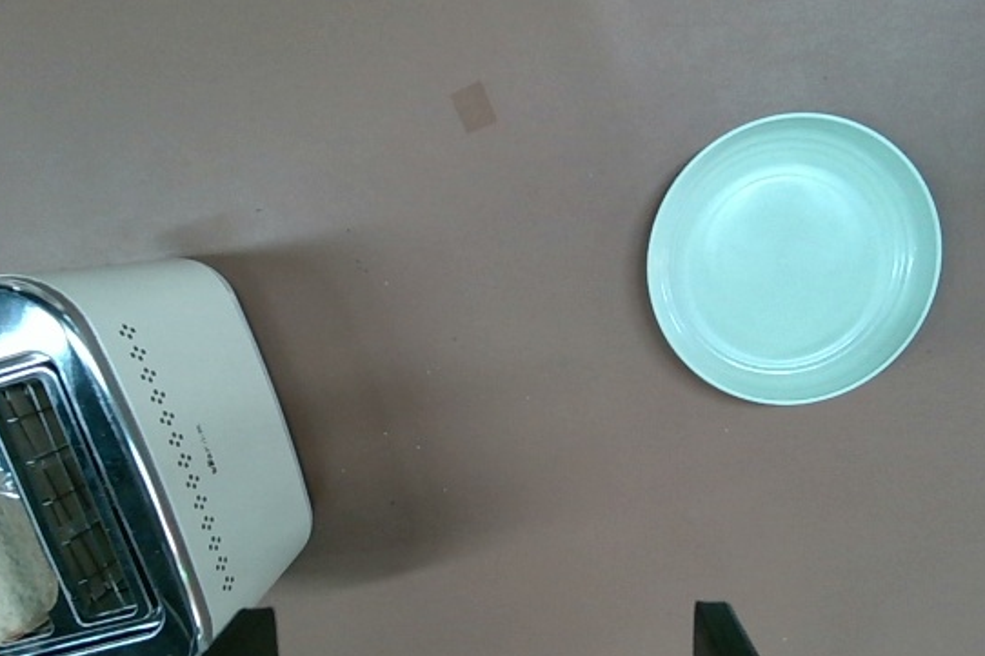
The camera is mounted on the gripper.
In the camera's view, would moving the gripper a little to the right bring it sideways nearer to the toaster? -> No.
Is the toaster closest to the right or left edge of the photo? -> Left.
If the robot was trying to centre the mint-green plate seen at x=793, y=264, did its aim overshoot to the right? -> No.
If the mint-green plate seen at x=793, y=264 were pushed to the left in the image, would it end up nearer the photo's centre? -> Yes.
